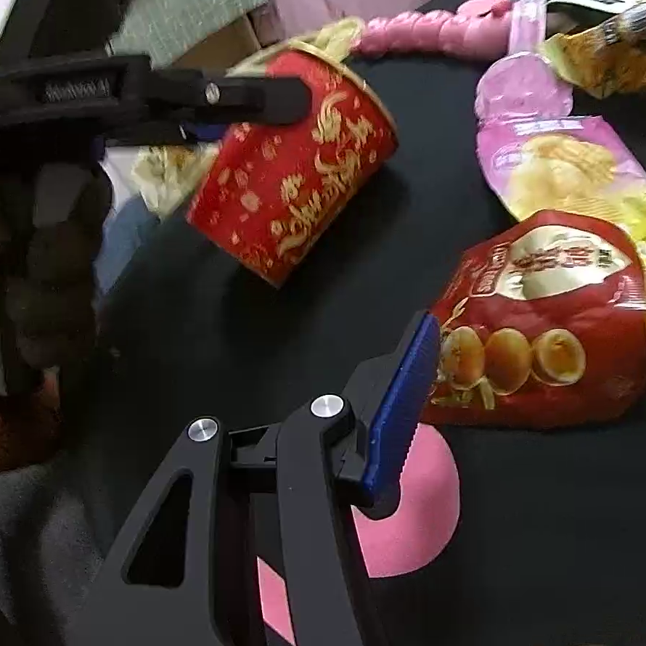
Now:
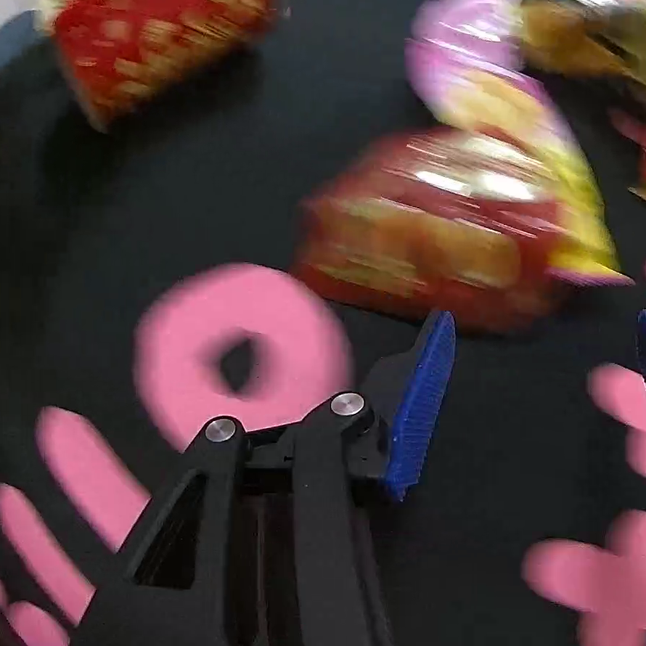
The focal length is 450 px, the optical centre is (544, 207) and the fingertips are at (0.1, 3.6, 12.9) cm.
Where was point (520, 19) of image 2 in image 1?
[565, 57]
